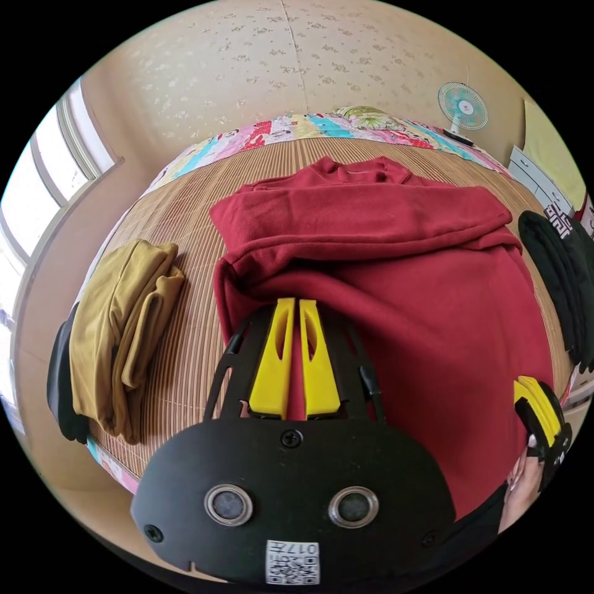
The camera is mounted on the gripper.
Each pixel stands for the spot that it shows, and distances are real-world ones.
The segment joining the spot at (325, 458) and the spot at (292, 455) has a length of ten millimetres.
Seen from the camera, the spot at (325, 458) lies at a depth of forty millimetres.
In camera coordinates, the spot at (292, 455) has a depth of forty-one millimetres.
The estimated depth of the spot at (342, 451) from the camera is forty-two millimetres.
